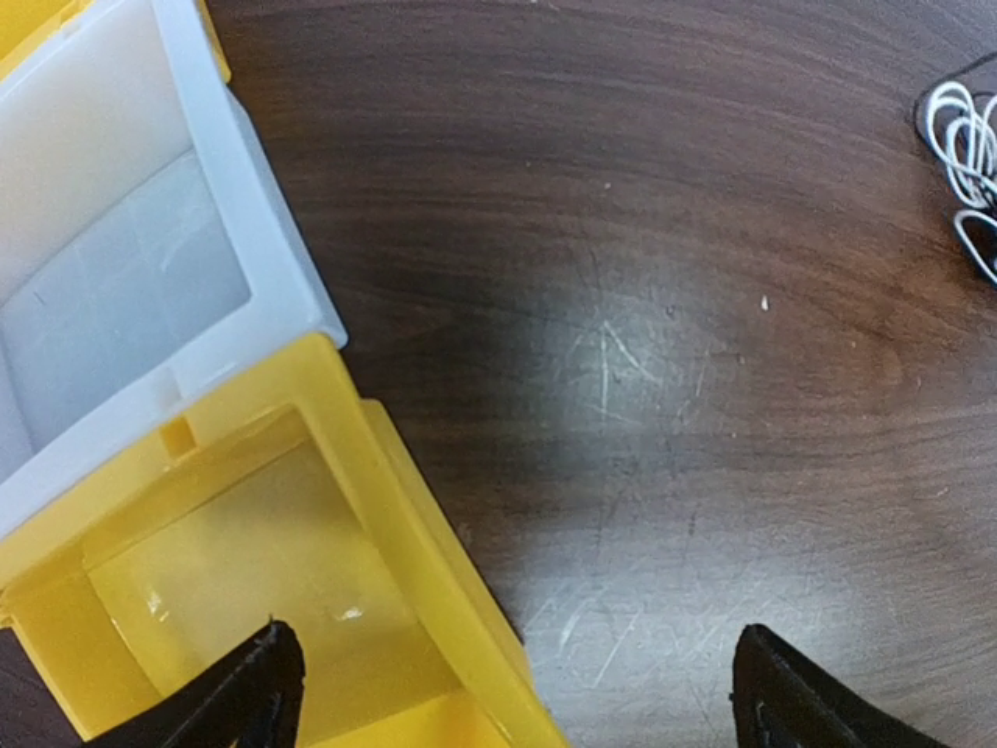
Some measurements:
Query: Is the white bin at pixel column 158, row 271 to your left, gripper-wise? Return JSON.
Result: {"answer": true}
Query: Moving forward 20 cm along where it's aimed, does the hand stay short of the white bin at pixel column 158, row 271? Return JSON.
Result: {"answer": false}
Query: Ignoring left-right and up-down, how far ahead of the fingers along the approach axis is the bare yellow bin at pixel column 278, row 502? [cm] Return JSON.
Result: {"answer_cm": 6.7}
Query: My camera shows the white bin at pixel column 158, row 271; should I move up or down in this frame to point straight at it? Return JSON.
Result: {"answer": "up"}
Query: Is the bare yellow bin at pixel column 278, row 502 to your left, gripper-wise? Return JSON.
Result: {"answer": true}
